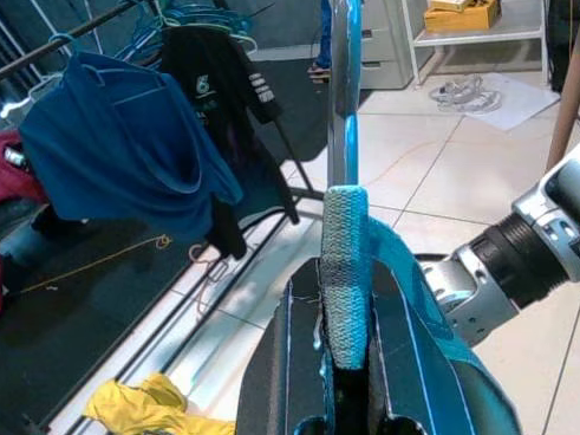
Question: What distance separates pixel <255, 307> from the clothes rail at <93, 24> (centimetres)?
Answer: 74.5cm

Question: What distance separates pixel <508, 309> from pixel <129, 71> (centimetres)?
Answer: 80.7cm

Question: What distance separates pixel <168, 368> from pixel <33, 119> (centimetres)?
Answer: 63.4cm

Question: What distance separates pixel <142, 65> from pixel <63, 162> (centimetres)?
Answer: 25.6cm

